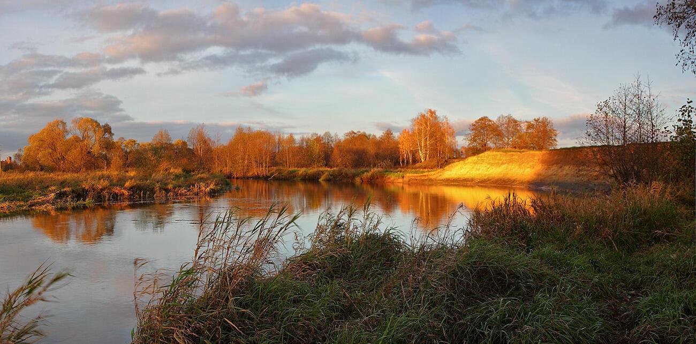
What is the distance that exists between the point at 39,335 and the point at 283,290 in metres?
2.71

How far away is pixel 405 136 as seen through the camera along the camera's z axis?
65.1 meters

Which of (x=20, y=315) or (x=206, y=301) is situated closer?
(x=206, y=301)

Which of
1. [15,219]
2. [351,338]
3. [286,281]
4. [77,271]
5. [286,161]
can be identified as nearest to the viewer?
[351,338]

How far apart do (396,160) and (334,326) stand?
7069cm

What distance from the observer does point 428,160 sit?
56.4 m

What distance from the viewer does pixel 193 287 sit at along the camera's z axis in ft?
15.7

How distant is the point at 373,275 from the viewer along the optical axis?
6.54 meters

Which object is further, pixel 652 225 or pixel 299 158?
pixel 299 158

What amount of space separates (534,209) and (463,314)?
5439mm

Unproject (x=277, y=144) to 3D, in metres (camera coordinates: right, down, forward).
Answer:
(-10.58, -4.03, 65.56)

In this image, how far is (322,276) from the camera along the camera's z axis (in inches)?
248

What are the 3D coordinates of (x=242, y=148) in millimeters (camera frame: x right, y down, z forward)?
(-12950, -2918, 53844)

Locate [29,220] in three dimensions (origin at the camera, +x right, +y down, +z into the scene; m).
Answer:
(-10.18, 1.55, 14.04)

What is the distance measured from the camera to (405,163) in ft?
214

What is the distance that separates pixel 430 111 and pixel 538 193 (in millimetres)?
33807

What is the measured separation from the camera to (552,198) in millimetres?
10117

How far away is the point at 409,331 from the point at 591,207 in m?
6.80

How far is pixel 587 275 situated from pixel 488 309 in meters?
2.16

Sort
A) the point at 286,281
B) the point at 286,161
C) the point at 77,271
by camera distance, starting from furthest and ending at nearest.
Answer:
the point at 286,161
the point at 77,271
the point at 286,281

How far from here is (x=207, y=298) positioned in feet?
15.0

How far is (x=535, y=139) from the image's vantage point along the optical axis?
62.7 meters

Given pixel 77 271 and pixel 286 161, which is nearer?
pixel 77 271
